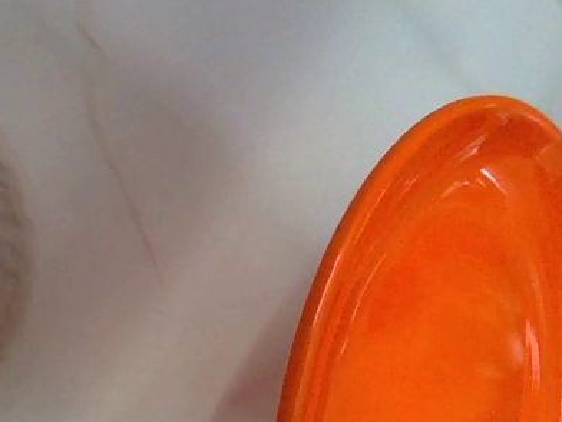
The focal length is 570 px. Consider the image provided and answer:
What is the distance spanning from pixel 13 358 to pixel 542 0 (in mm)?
368

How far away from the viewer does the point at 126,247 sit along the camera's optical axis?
7.23 inches

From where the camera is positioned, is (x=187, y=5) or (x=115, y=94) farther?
(x=187, y=5)

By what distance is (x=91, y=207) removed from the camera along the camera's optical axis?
0.178m

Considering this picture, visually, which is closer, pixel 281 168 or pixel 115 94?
pixel 115 94

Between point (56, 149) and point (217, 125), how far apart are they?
6.0 cm

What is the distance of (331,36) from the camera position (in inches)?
9.91

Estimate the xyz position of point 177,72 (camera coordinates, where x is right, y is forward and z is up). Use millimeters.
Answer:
(-37, 203, 49)

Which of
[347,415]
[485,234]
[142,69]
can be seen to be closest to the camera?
[347,415]

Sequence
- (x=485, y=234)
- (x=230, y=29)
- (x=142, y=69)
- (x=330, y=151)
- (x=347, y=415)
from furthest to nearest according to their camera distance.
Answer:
(x=330, y=151)
(x=230, y=29)
(x=142, y=69)
(x=485, y=234)
(x=347, y=415)

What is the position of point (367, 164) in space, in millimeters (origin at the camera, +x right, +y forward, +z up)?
(39, 256, 21)

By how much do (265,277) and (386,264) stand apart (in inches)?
3.73

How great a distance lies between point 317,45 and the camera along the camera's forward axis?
0.807ft

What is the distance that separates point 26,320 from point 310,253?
0.364 ft

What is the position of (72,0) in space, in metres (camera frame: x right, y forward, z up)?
(-0.067, 0.183, 0.067)

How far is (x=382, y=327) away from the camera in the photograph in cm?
12.5

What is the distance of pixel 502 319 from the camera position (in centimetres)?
15.3

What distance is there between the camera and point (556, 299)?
165 millimetres

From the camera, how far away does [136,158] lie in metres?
0.190

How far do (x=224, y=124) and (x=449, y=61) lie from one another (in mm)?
148

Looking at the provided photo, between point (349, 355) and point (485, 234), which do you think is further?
point (485, 234)

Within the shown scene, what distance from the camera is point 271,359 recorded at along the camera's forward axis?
21.2cm
